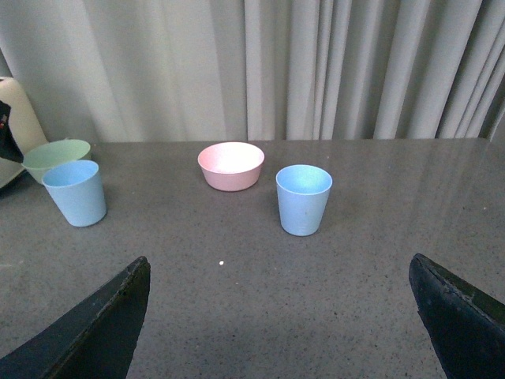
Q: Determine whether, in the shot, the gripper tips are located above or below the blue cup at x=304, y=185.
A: Below.
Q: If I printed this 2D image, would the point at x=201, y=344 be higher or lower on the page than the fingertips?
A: Lower.
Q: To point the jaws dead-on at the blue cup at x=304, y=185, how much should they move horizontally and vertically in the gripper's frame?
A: Right by 6.9 cm; down by 15.8 cm.
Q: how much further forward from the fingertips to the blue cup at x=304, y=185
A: 34.3 cm.
